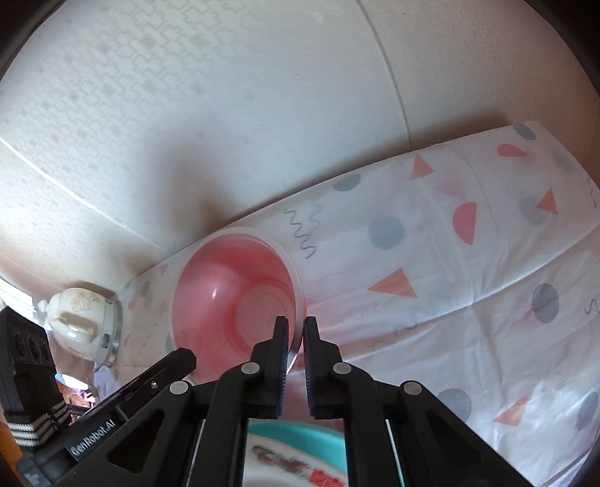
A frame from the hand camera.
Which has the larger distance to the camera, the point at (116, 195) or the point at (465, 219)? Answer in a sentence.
Comparing how far the point at (116, 195) and the point at (465, 219) are from the camera, the farther is the point at (116, 195).
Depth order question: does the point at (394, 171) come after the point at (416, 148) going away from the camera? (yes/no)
No
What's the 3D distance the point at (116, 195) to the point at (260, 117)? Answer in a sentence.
As the crow flies, the point at (116, 195) to the point at (260, 117) is 21 cm.
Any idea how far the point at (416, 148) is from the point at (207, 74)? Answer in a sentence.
The distance of the point at (416, 148) from the point at (207, 74) is about 25 cm.
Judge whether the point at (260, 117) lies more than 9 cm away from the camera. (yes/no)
Yes
